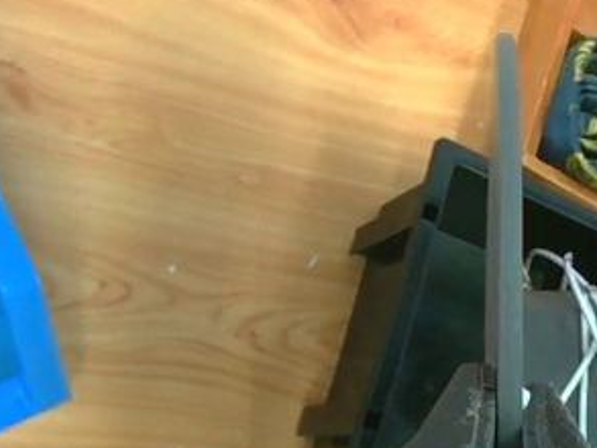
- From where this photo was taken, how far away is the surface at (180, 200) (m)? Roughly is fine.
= 0.42
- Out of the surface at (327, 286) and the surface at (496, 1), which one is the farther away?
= surface at (496, 1)
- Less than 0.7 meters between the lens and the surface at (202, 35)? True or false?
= true
